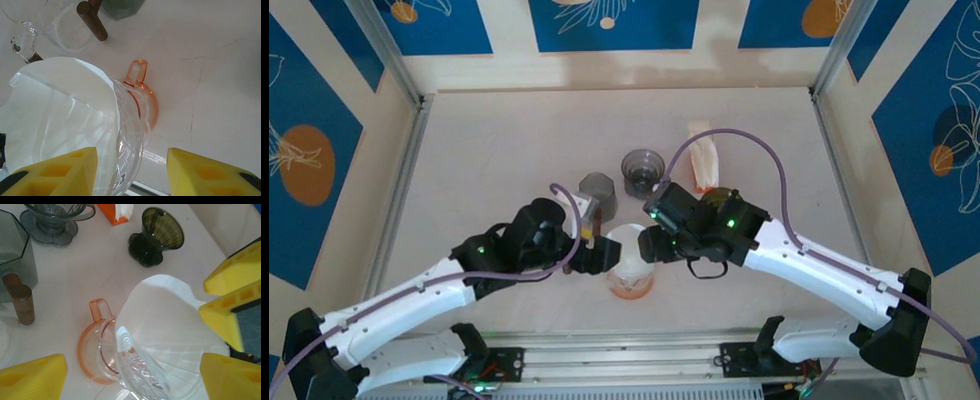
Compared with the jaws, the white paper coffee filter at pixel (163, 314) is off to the right.
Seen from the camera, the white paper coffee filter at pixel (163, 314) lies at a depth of 16 centimetres.
